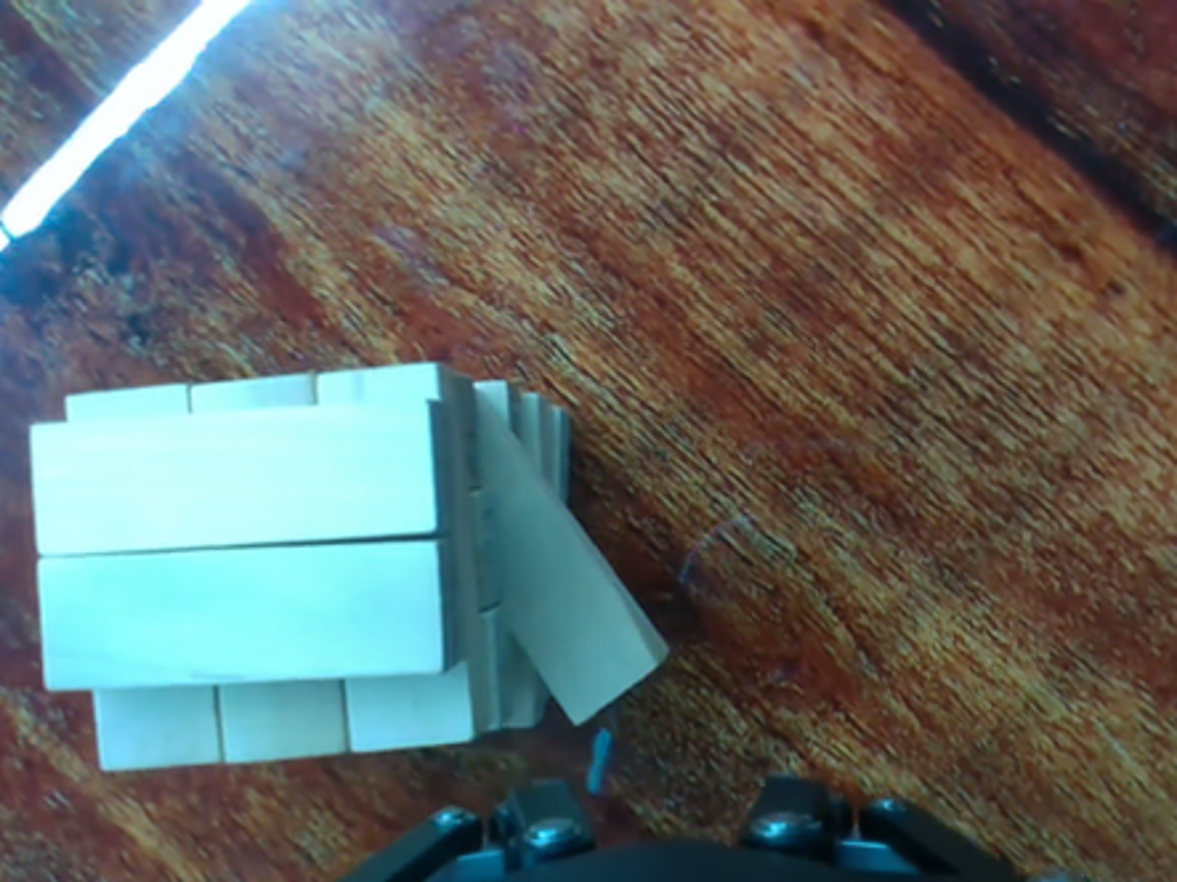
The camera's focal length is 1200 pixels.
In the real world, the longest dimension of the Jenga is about 0.108 m.
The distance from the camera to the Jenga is 0.227 m.
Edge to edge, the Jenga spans 0.076 m.
